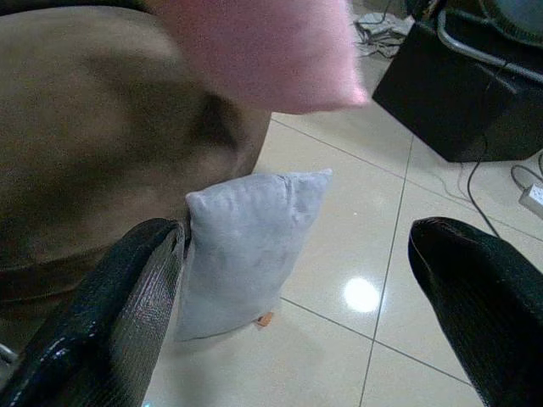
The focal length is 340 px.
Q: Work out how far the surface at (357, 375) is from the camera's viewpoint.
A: 77.0 cm
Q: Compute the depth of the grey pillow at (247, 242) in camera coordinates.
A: 51.4 cm
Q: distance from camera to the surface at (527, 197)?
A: 112.3 cm
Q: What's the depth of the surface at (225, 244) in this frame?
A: 48.8 cm
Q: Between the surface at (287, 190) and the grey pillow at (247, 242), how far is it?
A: 10.6 cm
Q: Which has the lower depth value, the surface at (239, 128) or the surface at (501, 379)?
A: the surface at (501, 379)
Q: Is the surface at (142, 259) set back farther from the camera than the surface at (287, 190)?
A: nope
